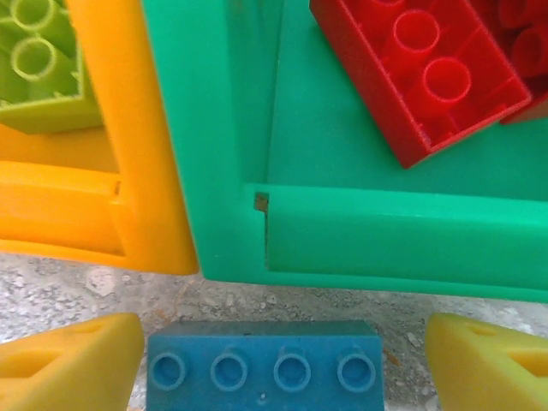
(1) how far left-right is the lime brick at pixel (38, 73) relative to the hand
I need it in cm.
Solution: The side-to-side move that centers the gripper on the lime brick at pixel (38, 73) is 8 cm left.
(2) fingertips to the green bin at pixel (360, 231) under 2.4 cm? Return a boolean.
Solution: false
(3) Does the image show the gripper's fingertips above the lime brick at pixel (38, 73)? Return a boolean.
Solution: False.
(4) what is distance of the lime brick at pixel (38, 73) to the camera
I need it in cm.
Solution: The camera sees the lime brick at pixel (38, 73) at a depth of 10 cm.
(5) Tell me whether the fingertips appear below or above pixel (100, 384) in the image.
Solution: The fingertips appear above pixel (100, 384) in the image.
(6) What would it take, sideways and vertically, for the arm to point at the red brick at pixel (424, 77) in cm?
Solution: Depth aside, aligning with the red brick at pixel (424, 77) needs a move of 4 cm right and 6 cm up.
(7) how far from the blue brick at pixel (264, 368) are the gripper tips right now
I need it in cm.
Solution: From the fingertips, the distance to the blue brick at pixel (264, 368) comes to 1 cm.
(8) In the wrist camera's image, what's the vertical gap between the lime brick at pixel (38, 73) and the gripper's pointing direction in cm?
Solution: Aligning the fingers with the lime brick at pixel (38, 73), as seen in the wrist camera, takes a vertical move of 6 cm up.
